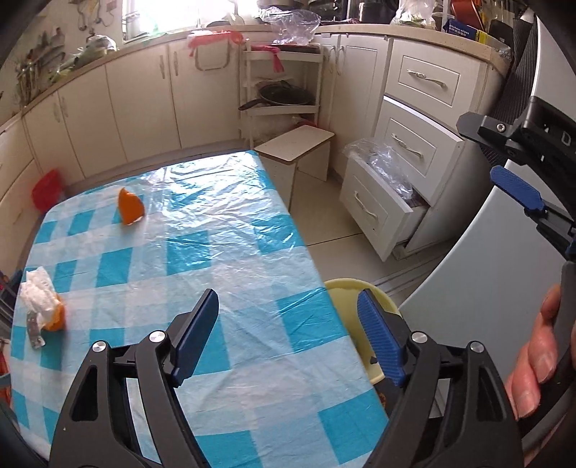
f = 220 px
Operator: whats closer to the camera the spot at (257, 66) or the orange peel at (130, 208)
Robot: the orange peel at (130, 208)
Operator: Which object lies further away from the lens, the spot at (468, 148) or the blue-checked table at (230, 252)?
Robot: the spot at (468, 148)
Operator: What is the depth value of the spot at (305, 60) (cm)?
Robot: around 76.3 cm
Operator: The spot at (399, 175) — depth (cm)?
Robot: around 58.6 cm
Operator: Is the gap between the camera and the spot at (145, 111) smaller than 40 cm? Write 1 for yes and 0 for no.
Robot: 0
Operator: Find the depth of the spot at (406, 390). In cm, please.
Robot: around 4.7 cm
